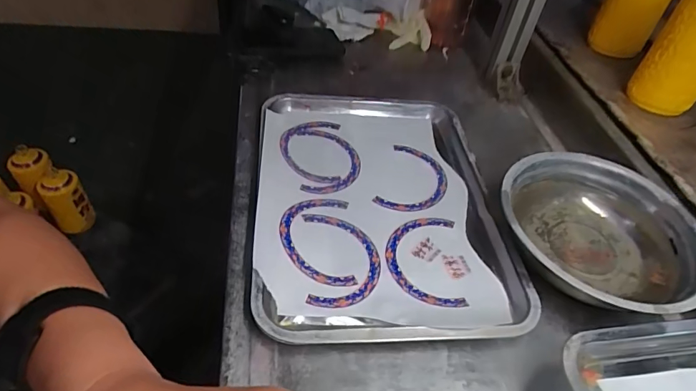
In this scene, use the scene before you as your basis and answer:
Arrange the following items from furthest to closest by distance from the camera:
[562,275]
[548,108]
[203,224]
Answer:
[203,224]
[548,108]
[562,275]

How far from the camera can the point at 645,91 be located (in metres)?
0.633

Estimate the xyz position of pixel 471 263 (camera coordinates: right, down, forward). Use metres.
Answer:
(0.124, 0.069, 0.446)

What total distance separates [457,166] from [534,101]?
0.245 meters

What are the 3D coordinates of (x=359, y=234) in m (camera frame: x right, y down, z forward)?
(0.011, 0.040, 0.459)

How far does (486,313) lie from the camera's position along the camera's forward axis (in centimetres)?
39.2

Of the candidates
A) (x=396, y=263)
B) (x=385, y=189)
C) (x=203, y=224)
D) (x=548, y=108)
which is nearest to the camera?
(x=396, y=263)

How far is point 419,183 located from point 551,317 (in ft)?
0.637

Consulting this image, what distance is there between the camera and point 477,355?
382 mm

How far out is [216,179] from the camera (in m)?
2.031

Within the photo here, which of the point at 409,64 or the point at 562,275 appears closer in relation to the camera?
the point at 562,275

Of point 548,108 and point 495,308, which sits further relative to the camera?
point 548,108

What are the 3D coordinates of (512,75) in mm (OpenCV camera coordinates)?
(250, -182, 683)

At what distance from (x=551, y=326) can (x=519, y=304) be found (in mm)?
41

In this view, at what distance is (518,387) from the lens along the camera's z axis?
1.204 ft

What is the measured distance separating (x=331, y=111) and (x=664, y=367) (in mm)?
434

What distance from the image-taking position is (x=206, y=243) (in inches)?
41.16

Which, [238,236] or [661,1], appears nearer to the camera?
[238,236]

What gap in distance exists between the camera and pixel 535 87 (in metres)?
0.702

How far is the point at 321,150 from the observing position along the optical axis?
539mm

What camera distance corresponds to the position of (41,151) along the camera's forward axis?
3.547ft

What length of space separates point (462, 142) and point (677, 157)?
27.4cm

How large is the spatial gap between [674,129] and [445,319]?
47.9 centimetres
